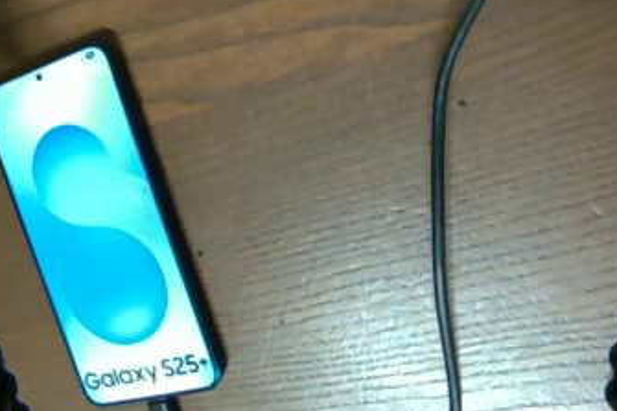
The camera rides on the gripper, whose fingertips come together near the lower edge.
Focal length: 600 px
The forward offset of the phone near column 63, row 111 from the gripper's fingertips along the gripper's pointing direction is 173 mm.
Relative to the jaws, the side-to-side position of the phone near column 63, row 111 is 102 mm to the left.
